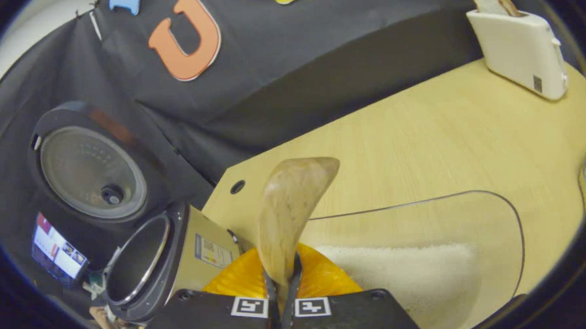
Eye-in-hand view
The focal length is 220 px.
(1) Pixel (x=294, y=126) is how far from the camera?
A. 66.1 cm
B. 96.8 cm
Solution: A
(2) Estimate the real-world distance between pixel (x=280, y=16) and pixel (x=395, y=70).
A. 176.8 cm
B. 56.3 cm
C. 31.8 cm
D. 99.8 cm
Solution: C
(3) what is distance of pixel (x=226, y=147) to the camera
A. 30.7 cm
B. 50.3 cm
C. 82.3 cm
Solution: C
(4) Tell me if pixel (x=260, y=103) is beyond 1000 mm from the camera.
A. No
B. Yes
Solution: A
